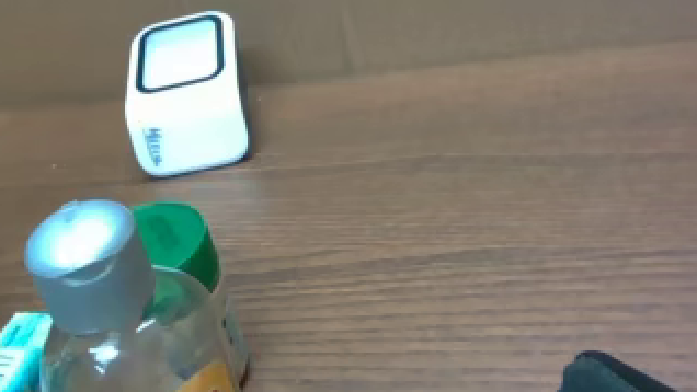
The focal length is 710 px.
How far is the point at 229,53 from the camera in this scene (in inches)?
21.06

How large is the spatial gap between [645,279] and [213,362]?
241mm

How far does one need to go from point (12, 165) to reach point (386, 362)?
429 millimetres

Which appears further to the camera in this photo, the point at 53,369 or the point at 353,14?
the point at 353,14

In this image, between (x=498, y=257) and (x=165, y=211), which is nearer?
(x=165, y=211)

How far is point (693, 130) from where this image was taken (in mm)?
474

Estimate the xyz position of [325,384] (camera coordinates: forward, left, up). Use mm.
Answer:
(345, 13, -87)

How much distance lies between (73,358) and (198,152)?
1.159 ft

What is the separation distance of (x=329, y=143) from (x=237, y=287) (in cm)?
16.6

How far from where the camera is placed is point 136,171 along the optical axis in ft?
1.823

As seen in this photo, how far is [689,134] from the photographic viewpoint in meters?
0.470

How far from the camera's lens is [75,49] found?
2.259 feet

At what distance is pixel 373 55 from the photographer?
2.059 feet

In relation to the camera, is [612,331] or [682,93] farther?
[682,93]

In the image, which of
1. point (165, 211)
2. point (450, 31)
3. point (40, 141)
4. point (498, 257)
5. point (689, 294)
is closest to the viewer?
point (165, 211)

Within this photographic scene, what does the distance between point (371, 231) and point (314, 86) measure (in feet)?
0.764

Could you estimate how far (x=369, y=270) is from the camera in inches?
16.12

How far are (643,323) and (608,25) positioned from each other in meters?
0.303

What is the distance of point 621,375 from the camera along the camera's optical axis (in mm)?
92

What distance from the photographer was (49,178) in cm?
57.7

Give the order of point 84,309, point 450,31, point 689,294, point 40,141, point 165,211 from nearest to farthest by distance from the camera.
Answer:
1. point 84,309
2. point 165,211
3. point 689,294
4. point 450,31
5. point 40,141

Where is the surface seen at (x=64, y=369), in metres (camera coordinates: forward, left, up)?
(0.188, 0.077, -0.047)

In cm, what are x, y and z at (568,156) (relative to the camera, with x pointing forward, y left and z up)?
(47.1, -13.3, 2.6)
